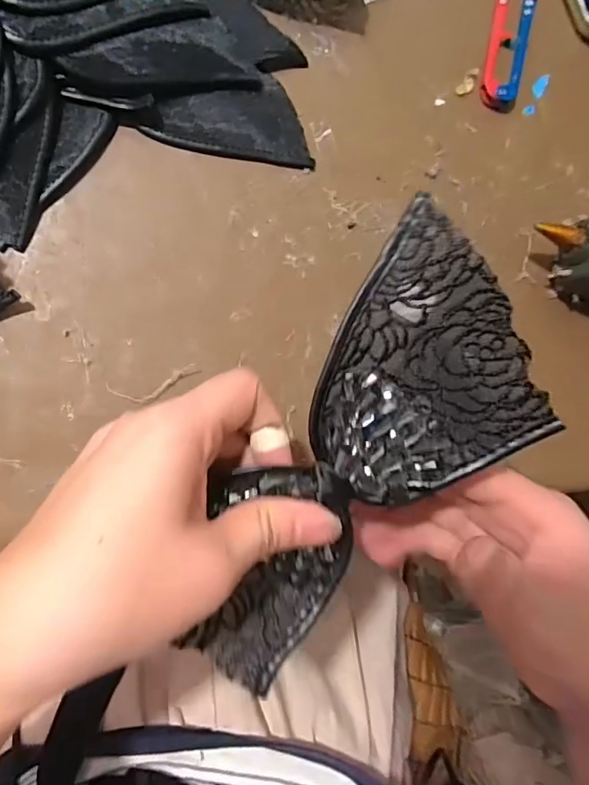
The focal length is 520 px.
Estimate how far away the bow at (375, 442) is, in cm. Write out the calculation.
Endpoints: (503, 289), (219, 671)
Physical size: about 18.9 cm
Size in the image = sqrt((503 - 219)^2 + (671 - 289)^2) = 476 px
Depth = focal length * physical size / size in the image = 520 * 18.9 / 476 = 20.6 cm
